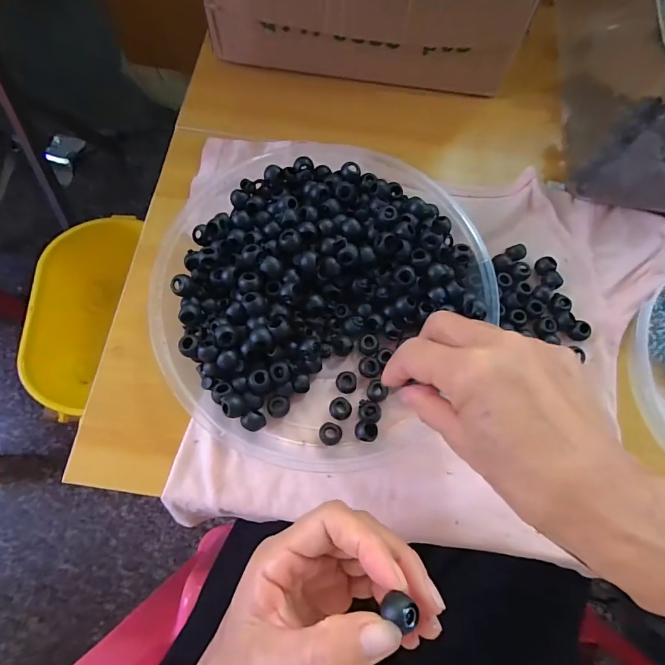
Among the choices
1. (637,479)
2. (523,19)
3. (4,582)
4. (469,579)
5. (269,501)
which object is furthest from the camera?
(4,582)

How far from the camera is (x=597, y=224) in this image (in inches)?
13.11

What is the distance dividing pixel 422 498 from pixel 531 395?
0.131 metres

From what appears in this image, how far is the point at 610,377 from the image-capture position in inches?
11.84

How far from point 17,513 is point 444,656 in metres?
0.778

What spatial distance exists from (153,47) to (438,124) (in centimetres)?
51.2

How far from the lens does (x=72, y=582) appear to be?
0.706 meters

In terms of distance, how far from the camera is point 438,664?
0.350 metres

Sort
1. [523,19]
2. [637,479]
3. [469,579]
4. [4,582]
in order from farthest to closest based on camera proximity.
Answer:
[4,582] > [469,579] > [523,19] > [637,479]

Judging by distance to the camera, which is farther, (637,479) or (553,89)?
(553,89)

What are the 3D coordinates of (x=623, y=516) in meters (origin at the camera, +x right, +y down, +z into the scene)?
(0.114, 0.072, 0.156)

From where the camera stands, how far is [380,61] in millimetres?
349

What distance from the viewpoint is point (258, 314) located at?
275 mm

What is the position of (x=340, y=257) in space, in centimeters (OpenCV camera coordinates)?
(0.6, -5.3, 27.9)

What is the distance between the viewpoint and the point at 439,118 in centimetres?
36.8

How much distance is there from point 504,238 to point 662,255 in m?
0.125

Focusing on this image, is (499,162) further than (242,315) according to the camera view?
Yes

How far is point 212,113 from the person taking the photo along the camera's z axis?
362 mm

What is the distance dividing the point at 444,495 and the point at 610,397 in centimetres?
14.7

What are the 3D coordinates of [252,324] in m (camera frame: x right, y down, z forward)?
(-0.055, -0.005, 0.272)

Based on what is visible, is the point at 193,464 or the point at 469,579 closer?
the point at 193,464

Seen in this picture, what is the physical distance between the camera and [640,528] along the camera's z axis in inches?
6.09

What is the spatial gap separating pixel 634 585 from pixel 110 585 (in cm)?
82.4
